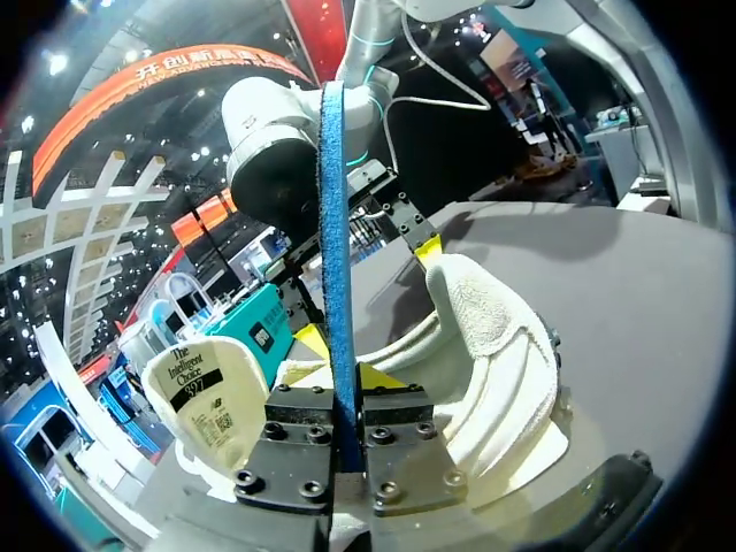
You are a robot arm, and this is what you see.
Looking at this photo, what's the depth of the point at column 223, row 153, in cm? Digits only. 516.7
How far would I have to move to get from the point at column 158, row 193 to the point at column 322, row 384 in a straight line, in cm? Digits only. 671.6
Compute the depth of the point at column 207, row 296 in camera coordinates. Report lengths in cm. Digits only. 543.5
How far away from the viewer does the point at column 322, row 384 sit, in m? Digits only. 0.093
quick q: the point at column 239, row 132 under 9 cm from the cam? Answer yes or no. No
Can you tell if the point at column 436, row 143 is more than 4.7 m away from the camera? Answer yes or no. No
